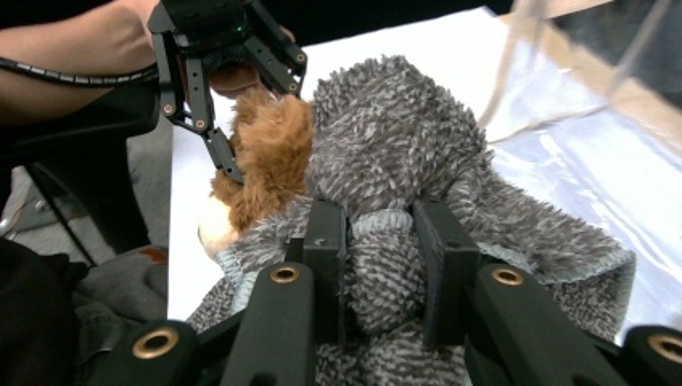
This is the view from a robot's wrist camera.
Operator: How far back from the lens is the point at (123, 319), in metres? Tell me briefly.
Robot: 0.367 meters, roughly.
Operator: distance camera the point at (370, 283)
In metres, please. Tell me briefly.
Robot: Somewhere near 0.081 meters.
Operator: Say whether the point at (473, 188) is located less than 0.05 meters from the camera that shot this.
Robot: no
